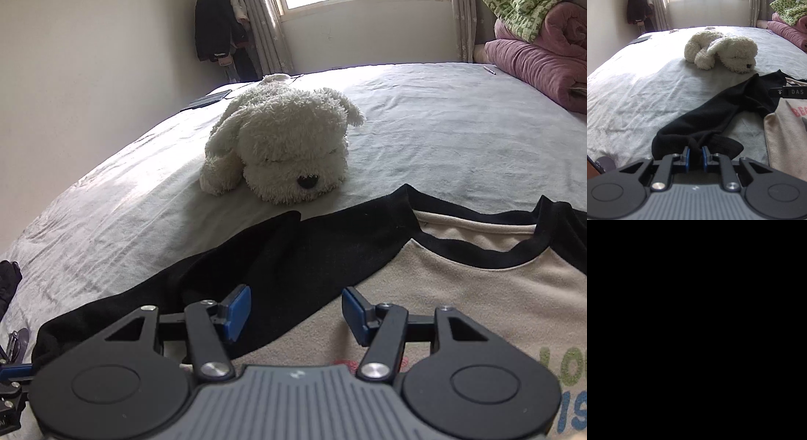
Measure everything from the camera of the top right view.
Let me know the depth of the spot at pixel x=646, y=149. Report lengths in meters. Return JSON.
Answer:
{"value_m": 0.202}
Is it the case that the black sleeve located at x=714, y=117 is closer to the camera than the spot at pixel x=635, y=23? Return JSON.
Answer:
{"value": true}
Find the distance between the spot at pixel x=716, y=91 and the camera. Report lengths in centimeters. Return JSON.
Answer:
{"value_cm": 29.8}
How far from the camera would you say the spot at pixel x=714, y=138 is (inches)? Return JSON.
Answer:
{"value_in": 6.8}
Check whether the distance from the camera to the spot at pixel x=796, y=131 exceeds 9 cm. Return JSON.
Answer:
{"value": true}
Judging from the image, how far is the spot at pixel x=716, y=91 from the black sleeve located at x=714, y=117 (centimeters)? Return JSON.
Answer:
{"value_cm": 10.0}
